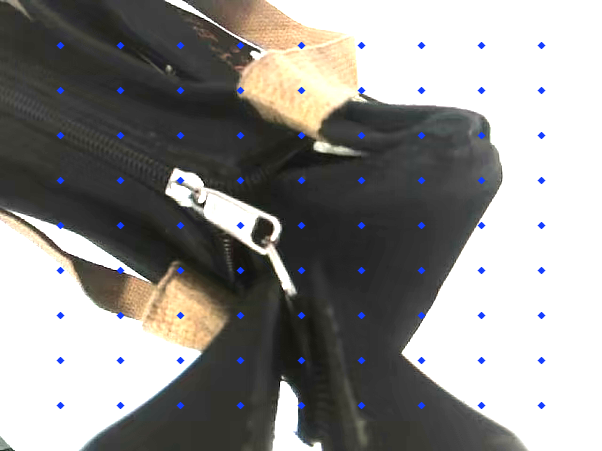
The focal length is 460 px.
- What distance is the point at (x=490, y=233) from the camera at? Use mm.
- Roughly 282 mm.
